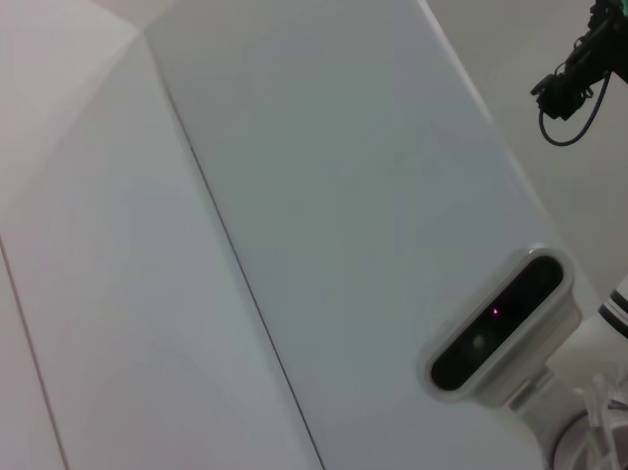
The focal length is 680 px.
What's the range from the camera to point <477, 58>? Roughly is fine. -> Point <477, 58> sits about 1.57 meters away.
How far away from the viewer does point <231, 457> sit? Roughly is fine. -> 0.72 meters, roughly.
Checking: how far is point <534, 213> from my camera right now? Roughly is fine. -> That's 0.77 meters.
